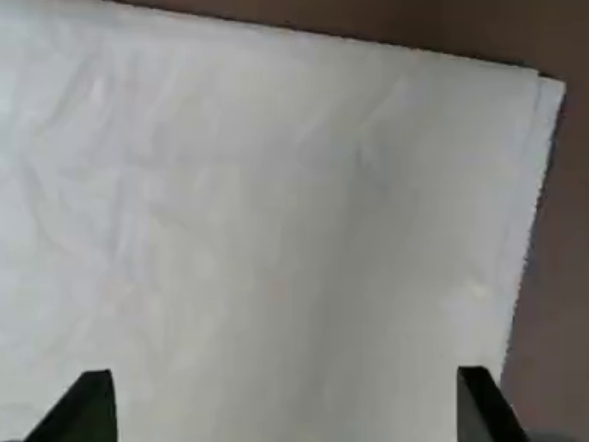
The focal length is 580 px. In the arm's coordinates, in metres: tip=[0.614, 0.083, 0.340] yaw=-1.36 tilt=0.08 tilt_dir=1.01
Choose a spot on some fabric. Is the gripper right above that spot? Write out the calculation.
Fabric: at (266, 223)
Going straight down, the gripper lands at: (336, 207)
Gap right in the image ≈ -0.060 m
Gap up in the image ≈ -0.015 m
Image right, in the arm's axes = (cos(yaw), sin(yaw)) = (cos(-1.36), sin(-1.36)) = (0.209, -0.978)
Image up, in the arm's axes = (-sin(yaw), cos(yaw)) = (0.978, 0.209)
Move = gap right * image right + gap up * image up = -0.060 * (0.209, -0.978) + (-0.015) * (0.978, 0.209) = (-0.027, 0.056) m
Target = tip + move = (0.614, 0.083) + (-0.027, 0.056) = (0.587, 0.139) m
Distance to move = sqrt((-0.027)^2 + 0.056^2) = 0.062 m
Lined up (within 0.02 m)? 0.062 >= 0.02, so no
